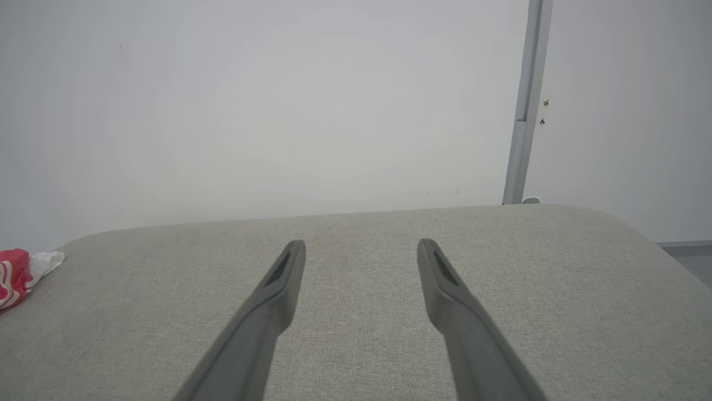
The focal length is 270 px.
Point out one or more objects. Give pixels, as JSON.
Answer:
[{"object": "garment", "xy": [16, 270]}]

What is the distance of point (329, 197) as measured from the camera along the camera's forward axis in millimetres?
649

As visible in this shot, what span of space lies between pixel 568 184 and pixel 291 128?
0.657 m

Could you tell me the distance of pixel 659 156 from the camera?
59.8 centimetres

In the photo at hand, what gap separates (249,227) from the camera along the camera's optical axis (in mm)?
479

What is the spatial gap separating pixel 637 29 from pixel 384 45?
1.610 feet

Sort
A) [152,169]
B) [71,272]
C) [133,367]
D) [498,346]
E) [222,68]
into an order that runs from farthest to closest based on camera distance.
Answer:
[152,169] → [222,68] → [71,272] → [133,367] → [498,346]

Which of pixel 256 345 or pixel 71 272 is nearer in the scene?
pixel 256 345

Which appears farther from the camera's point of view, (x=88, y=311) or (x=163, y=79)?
(x=163, y=79)

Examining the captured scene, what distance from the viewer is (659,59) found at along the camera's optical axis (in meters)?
0.515

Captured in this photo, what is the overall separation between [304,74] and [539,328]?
53.3 centimetres

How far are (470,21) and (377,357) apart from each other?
21.23 inches

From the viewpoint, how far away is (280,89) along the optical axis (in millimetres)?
552

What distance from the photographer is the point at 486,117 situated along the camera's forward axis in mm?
545

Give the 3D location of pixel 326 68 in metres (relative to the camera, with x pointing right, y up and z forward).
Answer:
(-0.054, 0.251, 0.529)

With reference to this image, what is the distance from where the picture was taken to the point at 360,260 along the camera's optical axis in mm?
349

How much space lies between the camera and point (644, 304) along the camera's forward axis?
0.252 metres

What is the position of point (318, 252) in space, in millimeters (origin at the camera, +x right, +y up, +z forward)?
(-50, -72, 377)
